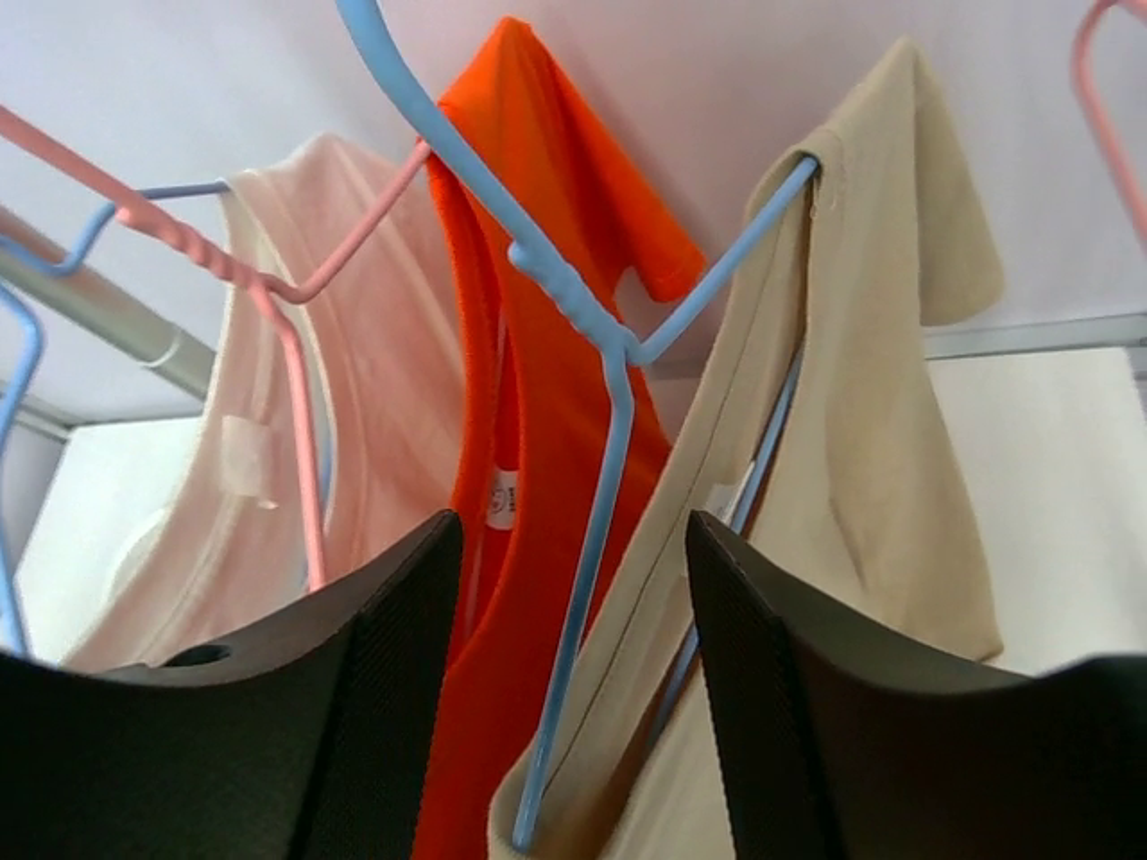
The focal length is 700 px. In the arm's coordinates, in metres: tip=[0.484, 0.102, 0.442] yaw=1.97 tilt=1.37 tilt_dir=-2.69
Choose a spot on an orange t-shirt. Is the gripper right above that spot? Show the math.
Orange t-shirt: at (540, 404)
Spot straight below the gripper: (618, 562)
Gap right in the image: about -0.041 m
Gap up in the image: about 0.080 m
Image right, in the arm's axes = (cos(yaw), sin(yaw)) = (cos(1.97), sin(1.97)) = (-0.389, 0.921)
Image up, in the arm's axes = (-sin(yaw), cos(yaw)) = (-0.921, -0.389)
Move = gap right * image right + gap up * image up = -0.041 * (-0.389, 0.921) + 0.080 * (-0.921, -0.389) = (-0.058, -0.069) m
New position = tip + move = (0.484, 0.102) + (-0.058, -0.069) = (0.426, 0.033) m
Distance to move = sqrt((-0.058)^2 + (-0.069)^2) = 0.090 m
Lined up (within 0.02 m)? 0.090 >= 0.02, so no
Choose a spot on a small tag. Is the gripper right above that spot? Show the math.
Small tag: at (504, 491)
Spot straight below the gripper: (618, 562)
Gap right in the image: about -0.054 m
Gap up in the image: about 0.045 m
Image right, in the arm's axes = (cos(yaw), sin(yaw)) = (cos(1.97), sin(1.97)) = (-0.389, 0.921)
Image up, in the arm's axes = (-sin(yaw), cos(yaw)) = (-0.921, -0.389)
Move = gap right * image right + gap up * image up = -0.054 * (-0.389, 0.921) + 0.045 * (-0.921, -0.389) = (-0.020, -0.067) m
New position = tip + move = (0.484, 0.102) + (-0.020, -0.067) = (0.464, 0.035) m
Distance to move = sqrt((-0.020)^2 + (-0.067)^2) = 0.070 m
Lined up (within 0.02 m)? 0.070 >= 0.02, so no
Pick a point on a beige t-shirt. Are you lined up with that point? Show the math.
Beige t-shirt: at (870, 219)
Spot straight below the gripper: (618, 562)
Gap right in the image: about 0.088 m
Gap up in the image: about 0.132 m
Image right, in the arm's axes = (cos(yaw), sin(yaw)) = (cos(1.97), sin(1.97)) = (-0.389, 0.921)
Image up, in the arm's axes = (-sin(yaw), cos(yaw)) = (-0.921, -0.389)
Move = gap right * image right + gap up * image up = 0.088 * (-0.389, 0.921) + 0.132 * (-0.921, -0.389) = (-0.156, 0.030) m
New position = tip + move = (0.484, 0.102) + (-0.156, 0.030) = (0.328, 0.132) m
Distance to move = sqrt((-0.156)^2 + 0.030^2) = 0.159 m
Lined up (within 0.02 m)? 0.159 >= 0.02, so no
